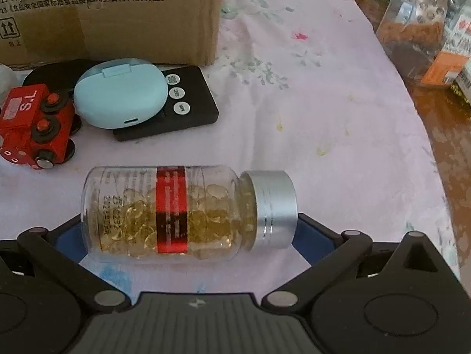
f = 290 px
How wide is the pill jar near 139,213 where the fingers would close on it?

approximately 4.1 cm

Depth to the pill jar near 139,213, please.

approximately 10.9 cm

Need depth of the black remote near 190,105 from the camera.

approximately 19.0 cm

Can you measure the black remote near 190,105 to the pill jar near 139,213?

approximately 9.8 cm

